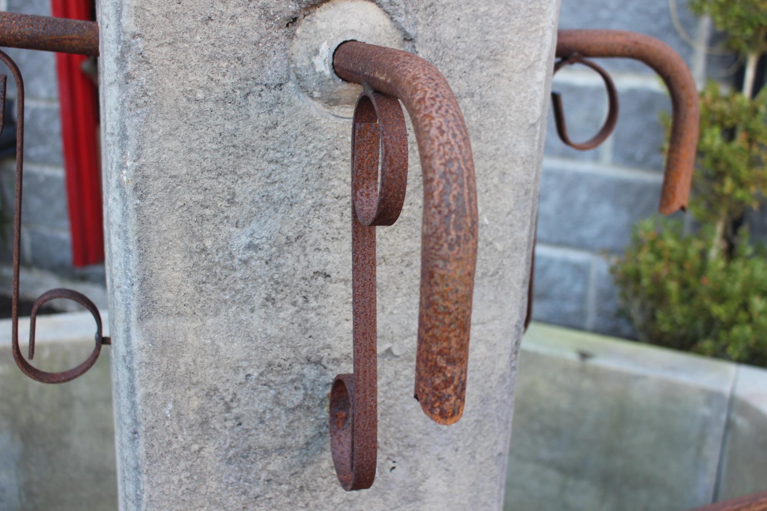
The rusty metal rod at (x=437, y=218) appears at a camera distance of 54.9 cm.
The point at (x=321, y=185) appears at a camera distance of 77.3 cm.
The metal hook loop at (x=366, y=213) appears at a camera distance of 69.1 cm.
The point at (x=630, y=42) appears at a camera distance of 93.3 cm.
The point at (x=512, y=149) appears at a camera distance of 81.3 cm.
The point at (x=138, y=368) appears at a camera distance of 75.4 cm.
